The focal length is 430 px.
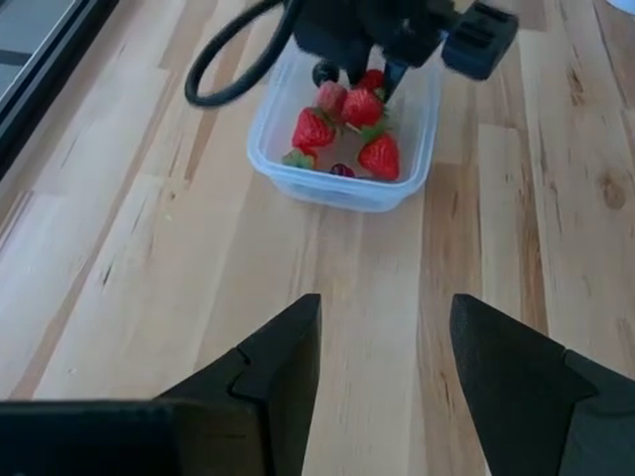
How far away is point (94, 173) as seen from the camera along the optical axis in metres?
0.334

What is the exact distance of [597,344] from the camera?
0.264 m

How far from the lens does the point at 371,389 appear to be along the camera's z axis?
10.08 inches

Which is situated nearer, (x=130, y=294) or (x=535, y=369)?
(x=535, y=369)

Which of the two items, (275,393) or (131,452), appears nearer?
(131,452)

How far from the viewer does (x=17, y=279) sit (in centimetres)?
29.5

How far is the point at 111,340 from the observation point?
0.899ft

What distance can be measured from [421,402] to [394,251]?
0.101 metres

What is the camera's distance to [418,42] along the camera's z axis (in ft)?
0.758

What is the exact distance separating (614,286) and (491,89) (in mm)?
198

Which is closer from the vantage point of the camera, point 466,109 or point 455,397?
point 455,397

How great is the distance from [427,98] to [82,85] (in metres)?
0.292

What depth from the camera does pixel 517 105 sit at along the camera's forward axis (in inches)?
14.32

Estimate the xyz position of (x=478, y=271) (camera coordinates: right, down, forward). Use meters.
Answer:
(0.112, 0.023, 0.290)

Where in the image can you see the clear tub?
[349,143]

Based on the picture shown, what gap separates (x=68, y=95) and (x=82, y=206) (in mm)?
117

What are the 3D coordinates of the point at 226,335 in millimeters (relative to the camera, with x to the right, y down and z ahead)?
(-56, 61, 274)

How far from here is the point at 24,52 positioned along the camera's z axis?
168.7 centimetres
